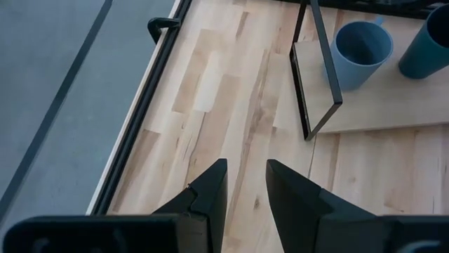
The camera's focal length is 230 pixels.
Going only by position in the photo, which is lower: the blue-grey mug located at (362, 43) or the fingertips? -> In the photo, the fingertips appear lower than the blue-grey mug located at (362, 43).
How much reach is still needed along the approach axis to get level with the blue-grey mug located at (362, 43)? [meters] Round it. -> About 0.32 m along the axis.
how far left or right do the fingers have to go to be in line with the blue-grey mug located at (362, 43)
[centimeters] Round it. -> 23 cm to the right.
